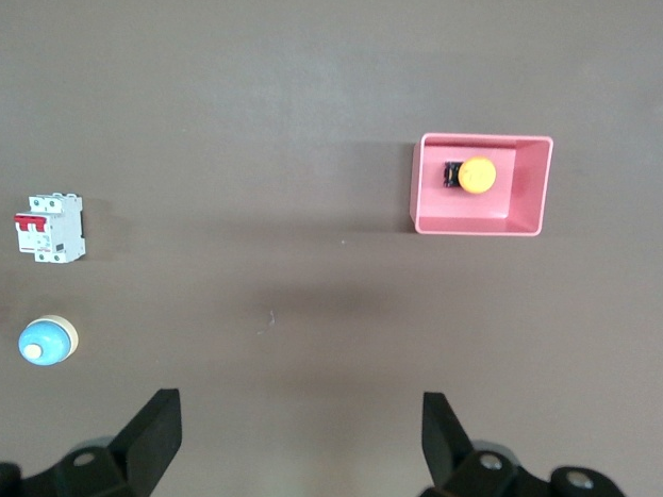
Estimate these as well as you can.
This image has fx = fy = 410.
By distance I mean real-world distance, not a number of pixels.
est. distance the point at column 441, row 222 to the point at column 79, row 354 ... 516 mm
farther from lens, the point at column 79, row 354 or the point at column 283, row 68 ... the point at column 79, row 354
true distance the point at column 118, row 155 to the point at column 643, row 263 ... 700 mm
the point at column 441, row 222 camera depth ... 504 mm
